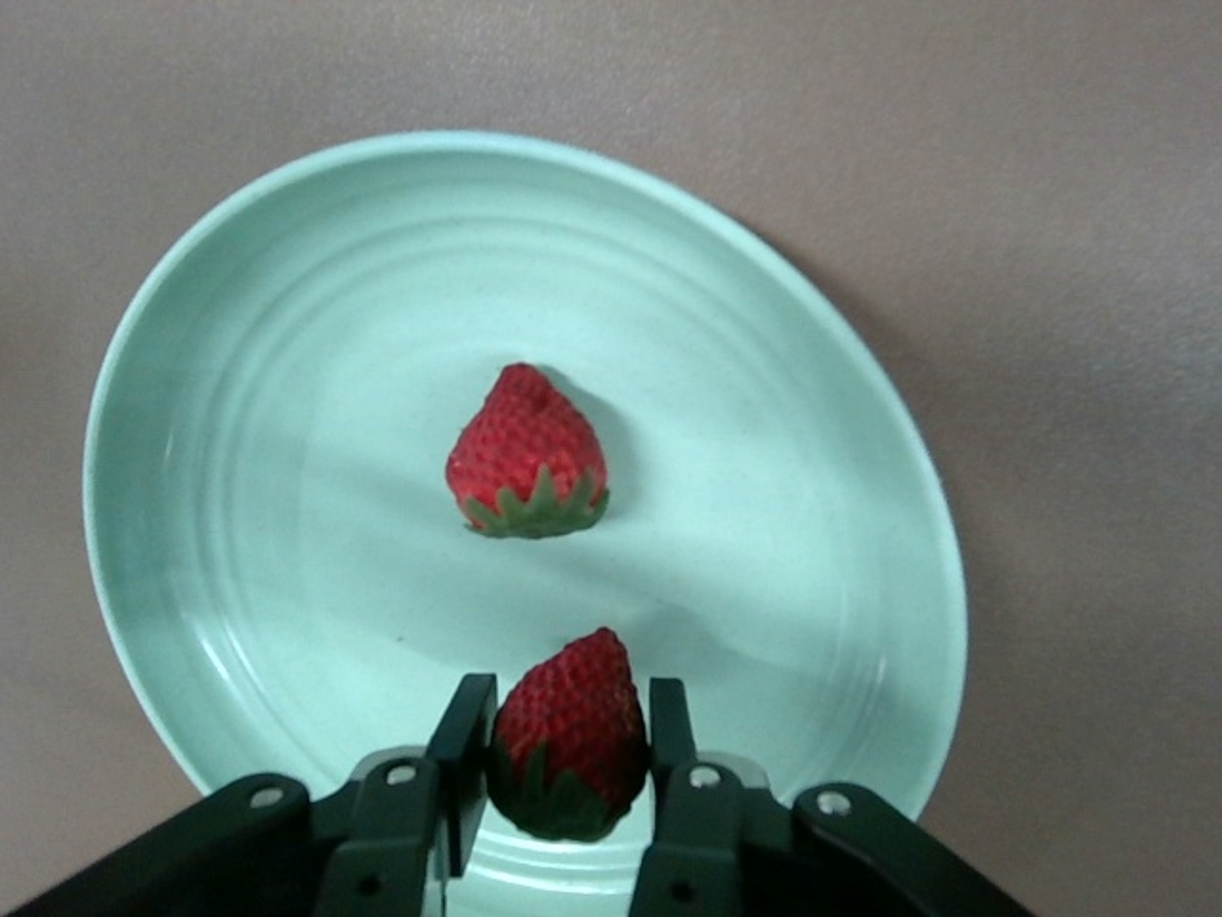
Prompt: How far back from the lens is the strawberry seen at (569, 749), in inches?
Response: 5 inches

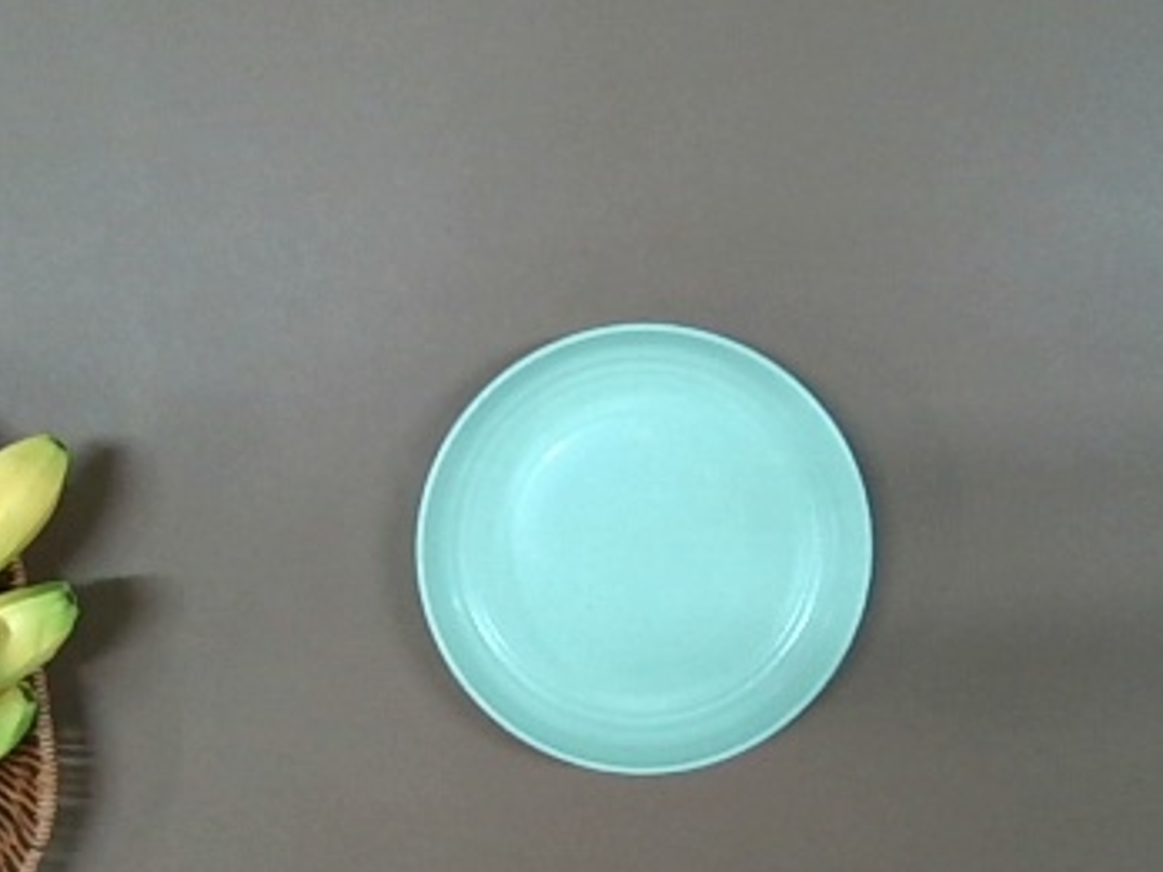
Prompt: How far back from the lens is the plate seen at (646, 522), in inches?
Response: 23 inches

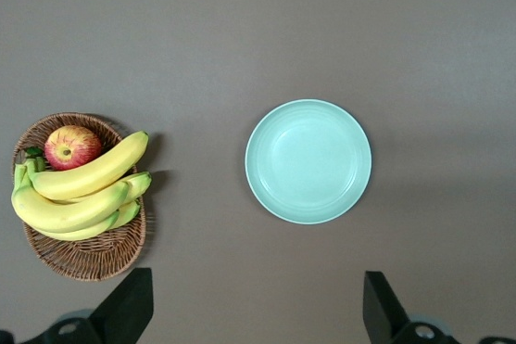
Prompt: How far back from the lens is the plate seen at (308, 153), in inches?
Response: 23 inches

